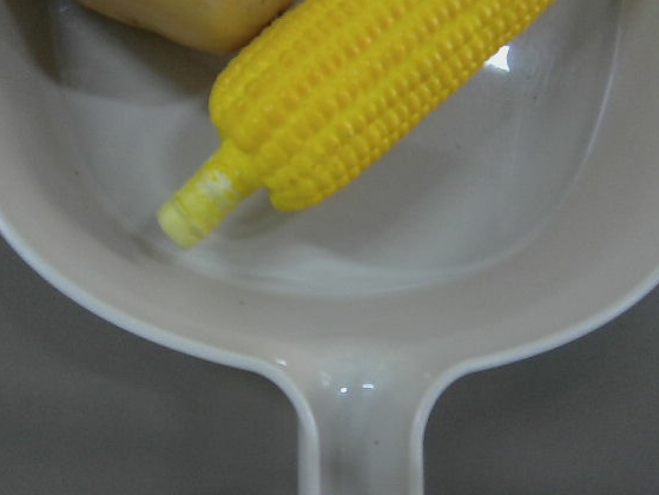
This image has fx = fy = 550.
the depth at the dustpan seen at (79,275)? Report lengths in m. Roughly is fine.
0.14
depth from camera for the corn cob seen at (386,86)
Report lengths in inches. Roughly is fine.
6
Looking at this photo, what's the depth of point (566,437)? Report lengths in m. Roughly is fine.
0.21
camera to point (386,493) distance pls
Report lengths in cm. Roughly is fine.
14
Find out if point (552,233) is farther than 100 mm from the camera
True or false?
True
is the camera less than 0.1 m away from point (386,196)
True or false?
False
